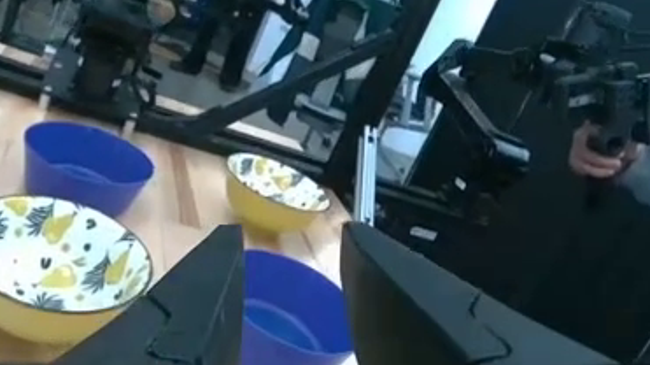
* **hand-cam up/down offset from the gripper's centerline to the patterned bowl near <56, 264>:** 0.159 metres down
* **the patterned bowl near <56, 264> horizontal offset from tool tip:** 0.147 metres left
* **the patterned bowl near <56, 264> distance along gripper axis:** 0.260 metres
